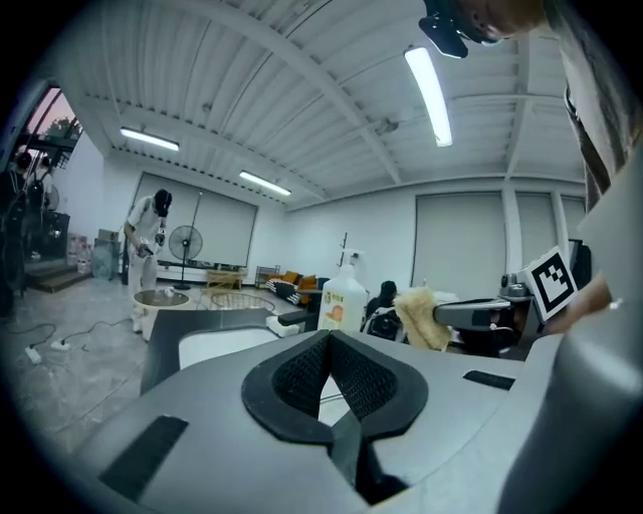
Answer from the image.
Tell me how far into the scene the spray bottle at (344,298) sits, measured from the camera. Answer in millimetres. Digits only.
326
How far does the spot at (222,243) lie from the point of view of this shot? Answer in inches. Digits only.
150.4
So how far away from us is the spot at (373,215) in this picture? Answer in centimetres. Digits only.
317.7
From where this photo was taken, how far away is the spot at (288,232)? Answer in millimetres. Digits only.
4838
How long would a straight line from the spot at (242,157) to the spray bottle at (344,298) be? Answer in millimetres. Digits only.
3166
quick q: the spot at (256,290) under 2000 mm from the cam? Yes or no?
no
